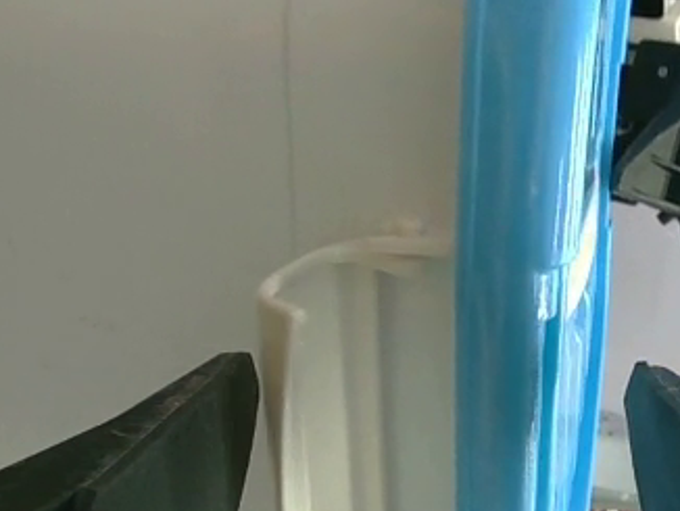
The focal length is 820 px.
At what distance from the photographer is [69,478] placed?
0.09 metres

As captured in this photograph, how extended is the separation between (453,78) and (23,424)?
13.9cm

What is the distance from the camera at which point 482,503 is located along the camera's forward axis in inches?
5.71

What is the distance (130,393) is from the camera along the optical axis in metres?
0.19

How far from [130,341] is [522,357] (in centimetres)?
9.2

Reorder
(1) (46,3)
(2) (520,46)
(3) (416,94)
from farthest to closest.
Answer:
1. (1) (46,3)
2. (3) (416,94)
3. (2) (520,46)

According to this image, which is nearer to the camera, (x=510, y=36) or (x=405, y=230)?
(x=510, y=36)

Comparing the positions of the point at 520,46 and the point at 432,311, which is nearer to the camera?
the point at 520,46

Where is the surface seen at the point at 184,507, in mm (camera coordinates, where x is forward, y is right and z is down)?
(110, -20, 33)

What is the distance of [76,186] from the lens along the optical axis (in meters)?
0.18

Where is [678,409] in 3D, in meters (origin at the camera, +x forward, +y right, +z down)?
(0.109, 0.047, 0.022)

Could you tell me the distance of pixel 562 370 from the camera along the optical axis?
14.9 cm

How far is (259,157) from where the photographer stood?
0.16 m

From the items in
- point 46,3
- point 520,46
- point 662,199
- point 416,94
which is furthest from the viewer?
point 662,199

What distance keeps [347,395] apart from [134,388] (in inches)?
2.18

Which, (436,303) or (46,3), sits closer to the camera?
(436,303)

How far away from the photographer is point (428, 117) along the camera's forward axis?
0.465ft

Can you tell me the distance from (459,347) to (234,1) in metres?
0.08

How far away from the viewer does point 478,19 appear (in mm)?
123

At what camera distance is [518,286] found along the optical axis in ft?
0.43

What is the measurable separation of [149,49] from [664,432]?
0.396 ft

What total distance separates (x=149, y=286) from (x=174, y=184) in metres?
0.02

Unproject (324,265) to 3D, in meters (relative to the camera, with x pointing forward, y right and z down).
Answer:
(0.148, -0.002, 0.002)
